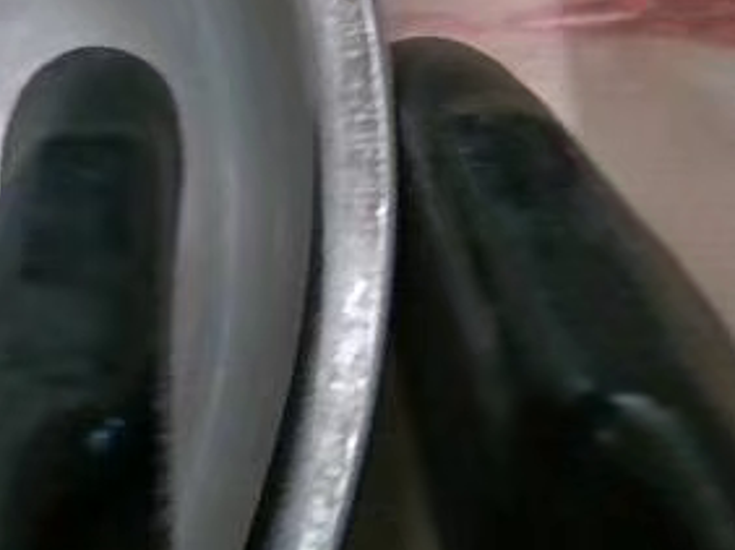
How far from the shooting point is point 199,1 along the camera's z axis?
12.4 cm

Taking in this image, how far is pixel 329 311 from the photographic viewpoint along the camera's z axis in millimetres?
75

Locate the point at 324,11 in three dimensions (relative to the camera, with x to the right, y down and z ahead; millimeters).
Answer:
(-4, -23, 90)

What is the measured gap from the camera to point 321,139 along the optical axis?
0.273ft

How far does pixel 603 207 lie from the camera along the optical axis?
7.5cm

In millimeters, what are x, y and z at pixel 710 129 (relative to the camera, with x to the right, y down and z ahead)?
(36, -16, 117)

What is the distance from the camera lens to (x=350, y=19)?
89 millimetres

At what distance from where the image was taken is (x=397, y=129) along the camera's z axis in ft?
0.274

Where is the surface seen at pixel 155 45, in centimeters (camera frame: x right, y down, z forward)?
(-2.6, -2.8, 12.7)

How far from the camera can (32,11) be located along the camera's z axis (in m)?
0.135

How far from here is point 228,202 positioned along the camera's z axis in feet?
0.379

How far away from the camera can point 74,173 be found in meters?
0.072
